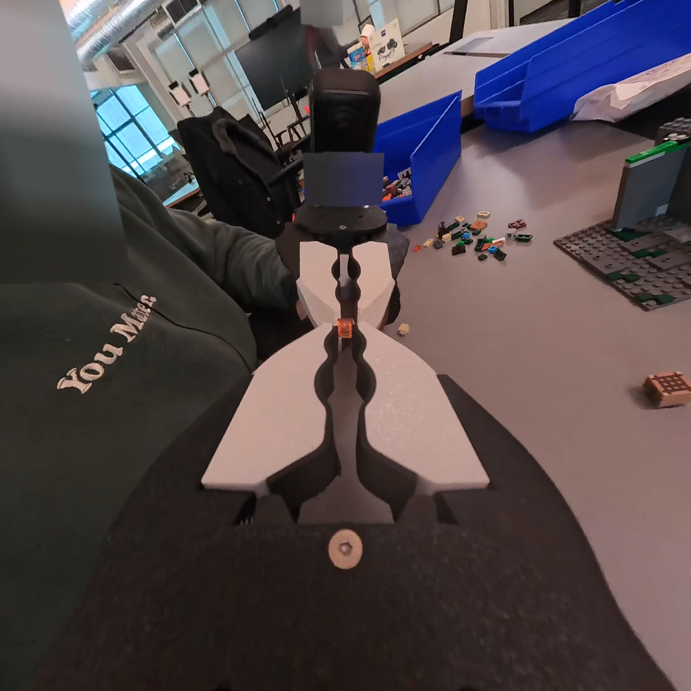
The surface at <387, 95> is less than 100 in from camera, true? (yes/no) yes
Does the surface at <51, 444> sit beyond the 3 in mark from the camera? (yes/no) yes
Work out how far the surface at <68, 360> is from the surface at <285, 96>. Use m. 5.852 m
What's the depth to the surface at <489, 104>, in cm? 57.3 cm
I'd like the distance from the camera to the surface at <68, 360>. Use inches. 7.5 in
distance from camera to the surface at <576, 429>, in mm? 196 mm
